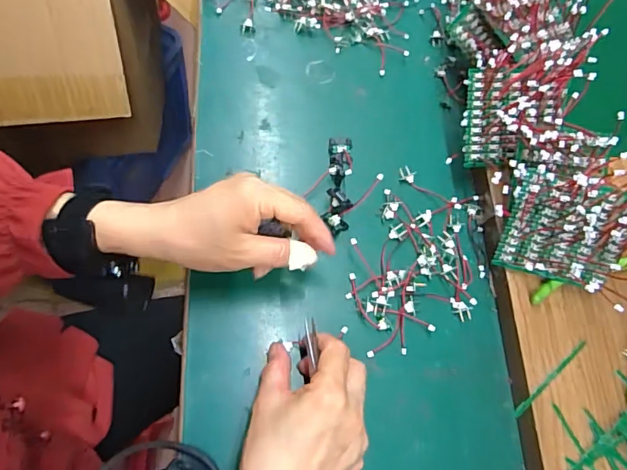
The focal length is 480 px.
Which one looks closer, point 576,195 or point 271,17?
point 576,195

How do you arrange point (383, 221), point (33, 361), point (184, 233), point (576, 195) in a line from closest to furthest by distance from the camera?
1. point (184, 233)
2. point (576, 195)
3. point (383, 221)
4. point (33, 361)

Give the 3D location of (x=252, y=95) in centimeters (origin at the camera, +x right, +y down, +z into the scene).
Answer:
(-5.7, -13.3, 45.2)

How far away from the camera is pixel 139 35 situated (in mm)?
647

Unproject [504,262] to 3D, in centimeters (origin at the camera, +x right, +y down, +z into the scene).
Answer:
(15.4, 2.2, 38.0)

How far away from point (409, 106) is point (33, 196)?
0.334 meters

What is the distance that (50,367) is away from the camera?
47.4 centimetres

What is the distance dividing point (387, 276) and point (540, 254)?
0.396 ft

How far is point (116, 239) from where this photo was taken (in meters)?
0.319

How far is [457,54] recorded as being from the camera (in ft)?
1.636

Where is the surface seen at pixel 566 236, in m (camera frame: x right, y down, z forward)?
(0.194, 0.001, 0.359)

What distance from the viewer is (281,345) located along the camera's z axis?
0.361 metres

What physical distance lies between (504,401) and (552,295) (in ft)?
0.306

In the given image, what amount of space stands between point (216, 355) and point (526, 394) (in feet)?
0.771

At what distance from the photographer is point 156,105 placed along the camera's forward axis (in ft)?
2.494

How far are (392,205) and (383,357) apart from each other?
5.20 inches

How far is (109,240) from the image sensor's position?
1.050 feet

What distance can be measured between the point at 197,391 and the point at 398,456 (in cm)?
15.8

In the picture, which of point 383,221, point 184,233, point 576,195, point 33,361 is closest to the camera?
point 184,233

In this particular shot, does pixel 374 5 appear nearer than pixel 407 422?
No

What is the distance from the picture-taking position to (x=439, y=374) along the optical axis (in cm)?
37.7

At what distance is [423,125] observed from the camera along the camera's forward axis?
1.505 feet
